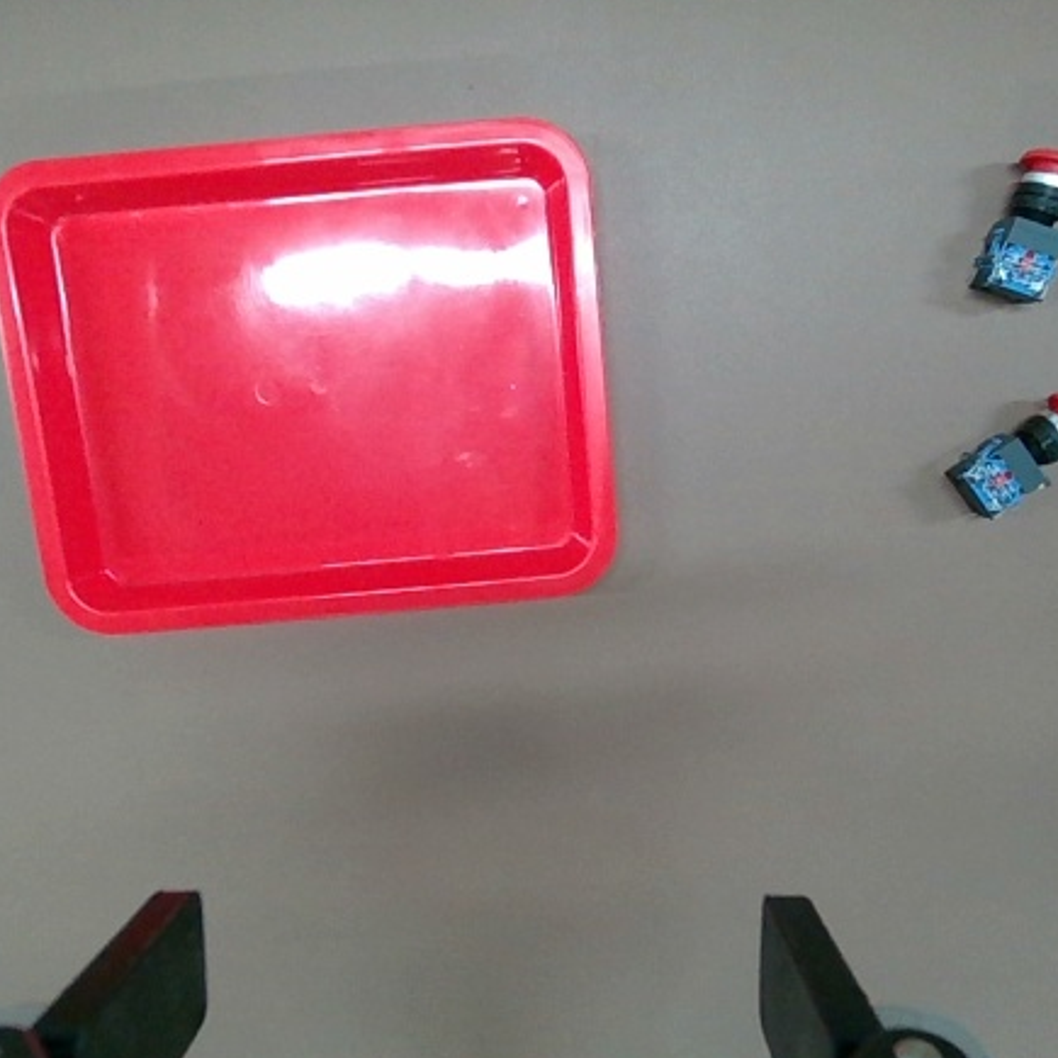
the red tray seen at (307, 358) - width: 33 cm
